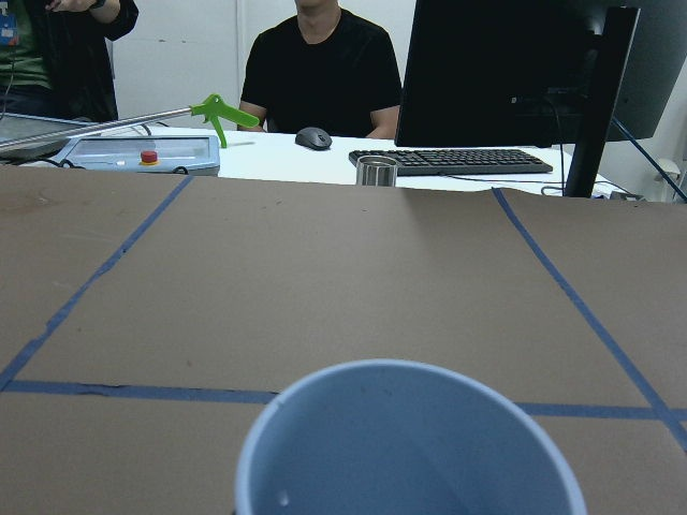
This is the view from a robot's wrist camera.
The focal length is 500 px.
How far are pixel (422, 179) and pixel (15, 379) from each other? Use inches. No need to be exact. 33in.
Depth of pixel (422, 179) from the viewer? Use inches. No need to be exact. 41in.
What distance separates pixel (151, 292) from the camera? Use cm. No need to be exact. 39cm.
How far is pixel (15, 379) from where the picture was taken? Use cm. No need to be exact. 30cm.
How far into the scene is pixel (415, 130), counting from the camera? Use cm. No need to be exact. 71cm.
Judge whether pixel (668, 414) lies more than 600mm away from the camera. No.
